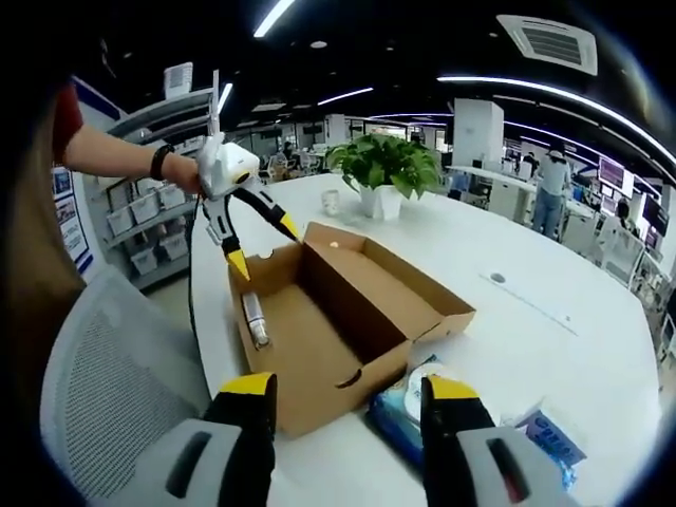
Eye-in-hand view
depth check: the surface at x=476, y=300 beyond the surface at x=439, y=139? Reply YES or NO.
NO
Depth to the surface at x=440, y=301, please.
Around 13.7 in
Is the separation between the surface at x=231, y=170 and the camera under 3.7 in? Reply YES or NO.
NO
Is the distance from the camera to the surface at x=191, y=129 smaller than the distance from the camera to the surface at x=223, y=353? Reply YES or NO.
NO
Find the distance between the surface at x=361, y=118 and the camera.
Around 223.1 in
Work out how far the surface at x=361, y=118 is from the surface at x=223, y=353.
Around 286.5 in
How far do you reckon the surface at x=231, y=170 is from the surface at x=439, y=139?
Around 264.7 in
